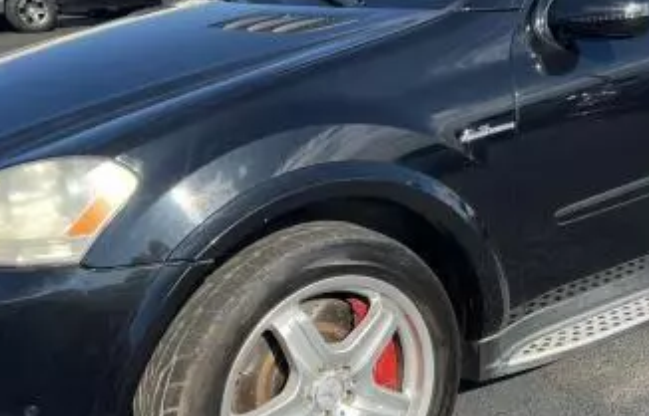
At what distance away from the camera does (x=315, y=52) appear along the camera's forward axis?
9.17ft

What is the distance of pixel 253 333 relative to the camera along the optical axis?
2.53 m

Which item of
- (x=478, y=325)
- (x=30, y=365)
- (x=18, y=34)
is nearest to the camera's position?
(x=30, y=365)

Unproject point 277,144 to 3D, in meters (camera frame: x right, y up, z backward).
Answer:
(-0.11, 0.15, -2.54)

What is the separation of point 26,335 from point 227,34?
1.14 m

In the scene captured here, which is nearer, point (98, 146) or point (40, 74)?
point (98, 146)

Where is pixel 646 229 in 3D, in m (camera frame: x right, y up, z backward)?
(1.00, -0.07, -3.24)

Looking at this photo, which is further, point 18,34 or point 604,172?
point 18,34

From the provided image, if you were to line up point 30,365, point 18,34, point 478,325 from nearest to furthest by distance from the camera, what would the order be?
point 30,365
point 478,325
point 18,34

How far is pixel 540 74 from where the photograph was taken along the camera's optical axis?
2.94 metres

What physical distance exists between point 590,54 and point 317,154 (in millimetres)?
957

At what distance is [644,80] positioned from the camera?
10.2ft

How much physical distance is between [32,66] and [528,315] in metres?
1.62

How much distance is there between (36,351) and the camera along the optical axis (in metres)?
2.37

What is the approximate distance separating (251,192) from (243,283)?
0.21 metres

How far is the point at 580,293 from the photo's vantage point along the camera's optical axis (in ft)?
10.4

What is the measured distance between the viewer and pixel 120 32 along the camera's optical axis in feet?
11.4

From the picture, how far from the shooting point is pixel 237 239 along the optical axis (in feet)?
8.13

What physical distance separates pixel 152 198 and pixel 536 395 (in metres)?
1.64

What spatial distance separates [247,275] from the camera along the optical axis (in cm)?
250

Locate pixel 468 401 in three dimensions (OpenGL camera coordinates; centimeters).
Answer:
(47, -63, -348)

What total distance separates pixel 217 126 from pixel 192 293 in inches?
15.3
